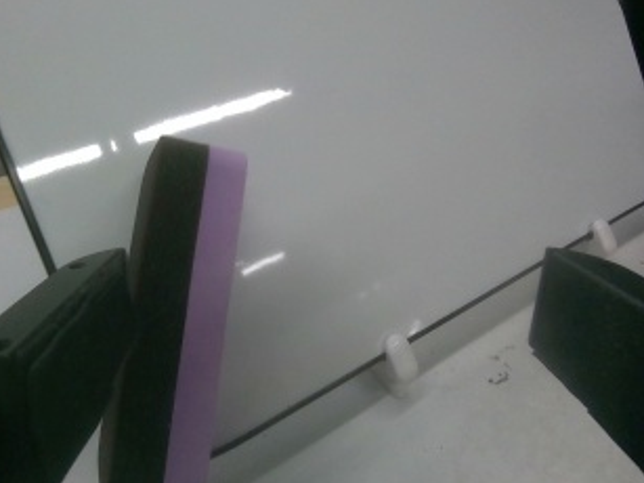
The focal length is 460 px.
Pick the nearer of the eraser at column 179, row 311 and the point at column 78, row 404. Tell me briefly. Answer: The point at column 78, row 404 is the nearer one.
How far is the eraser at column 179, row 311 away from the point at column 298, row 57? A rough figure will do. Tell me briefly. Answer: They're about 142 mm apart.
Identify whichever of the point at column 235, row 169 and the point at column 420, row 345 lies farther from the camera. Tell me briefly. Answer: That's the point at column 420, row 345.
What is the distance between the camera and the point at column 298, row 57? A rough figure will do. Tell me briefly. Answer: Looks like 211 mm.
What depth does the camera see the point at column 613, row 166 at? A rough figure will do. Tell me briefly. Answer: Depth: 314 mm.
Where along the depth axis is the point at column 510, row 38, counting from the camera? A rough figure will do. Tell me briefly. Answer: Its depth is about 277 mm.
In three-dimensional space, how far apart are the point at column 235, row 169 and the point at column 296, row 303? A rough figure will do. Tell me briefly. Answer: Somewhere around 85 mm.
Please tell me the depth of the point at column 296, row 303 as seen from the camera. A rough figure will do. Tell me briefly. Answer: 200 mm.
